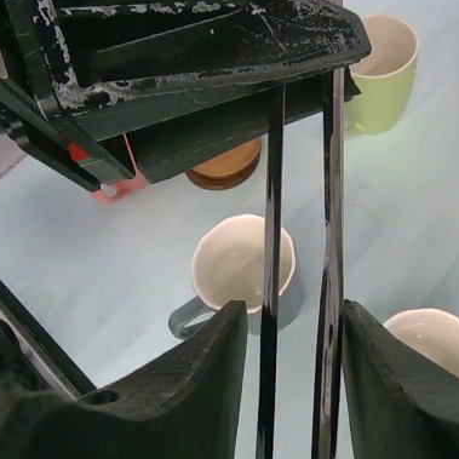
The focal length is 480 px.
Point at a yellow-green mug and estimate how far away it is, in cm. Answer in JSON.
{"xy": [383, 90], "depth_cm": 44.5}
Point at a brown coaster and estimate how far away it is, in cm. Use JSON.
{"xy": [230, 168], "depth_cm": 50.6}
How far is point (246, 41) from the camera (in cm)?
12.7
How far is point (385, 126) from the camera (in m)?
0.51
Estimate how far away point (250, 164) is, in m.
0.52
